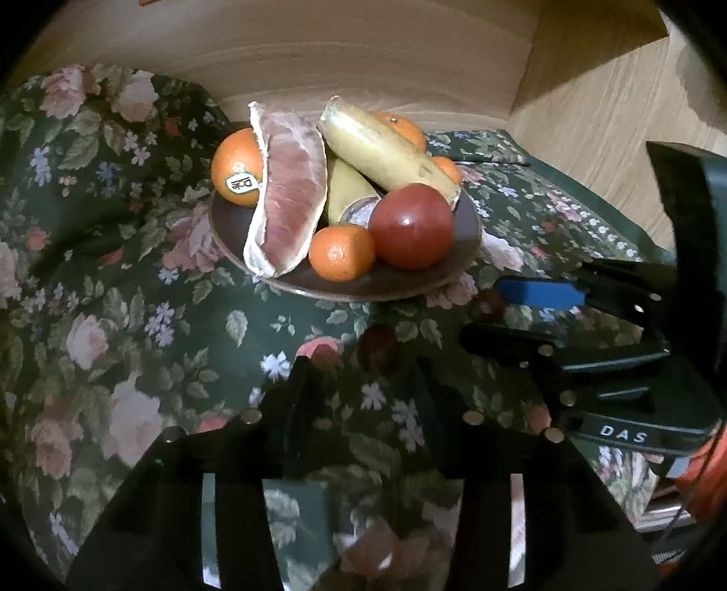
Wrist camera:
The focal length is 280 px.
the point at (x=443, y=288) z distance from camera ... 165 millimeters.
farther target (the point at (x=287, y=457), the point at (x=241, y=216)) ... The point at (x=241, y=216).
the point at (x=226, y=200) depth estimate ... 164 millimeters.
